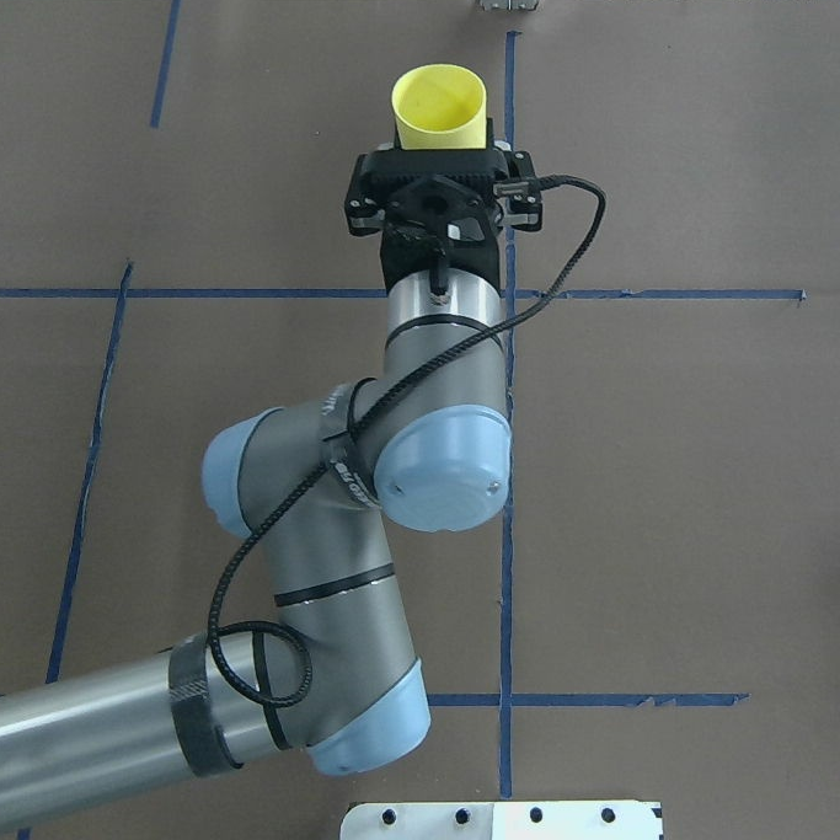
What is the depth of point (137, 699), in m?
0.485
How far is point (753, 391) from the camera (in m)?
0.862
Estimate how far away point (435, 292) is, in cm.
52.1
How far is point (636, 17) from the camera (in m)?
1.028
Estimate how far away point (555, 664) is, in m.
0.765
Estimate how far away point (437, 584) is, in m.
0.791
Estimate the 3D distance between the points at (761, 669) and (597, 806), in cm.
18.7
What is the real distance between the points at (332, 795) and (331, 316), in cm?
45.2
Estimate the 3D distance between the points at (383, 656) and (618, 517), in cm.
35.2
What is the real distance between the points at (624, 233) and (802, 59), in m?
0.325
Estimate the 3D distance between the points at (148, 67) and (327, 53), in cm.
20.6
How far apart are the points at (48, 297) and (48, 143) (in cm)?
19.6
